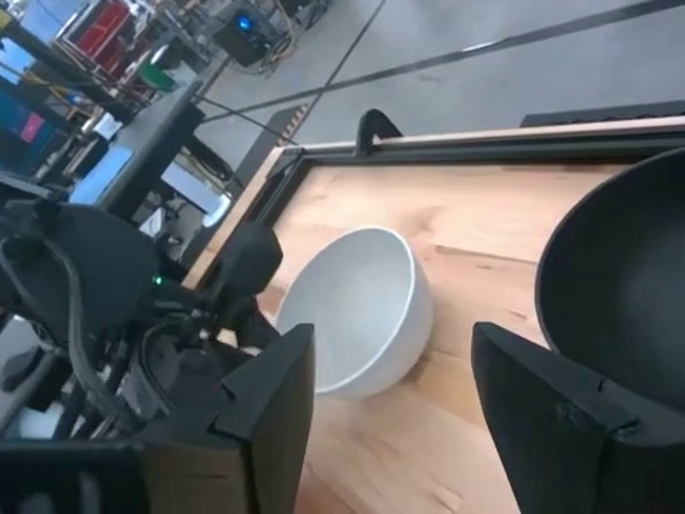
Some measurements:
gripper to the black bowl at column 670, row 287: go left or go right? right
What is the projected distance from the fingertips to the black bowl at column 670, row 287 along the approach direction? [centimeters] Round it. 15 cm
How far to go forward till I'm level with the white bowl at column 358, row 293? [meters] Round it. 0.30 m
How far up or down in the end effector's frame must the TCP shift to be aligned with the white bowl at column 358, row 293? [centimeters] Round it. 13 cm down
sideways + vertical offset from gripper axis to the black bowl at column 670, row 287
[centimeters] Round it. 17 cm right, then 5 cm down
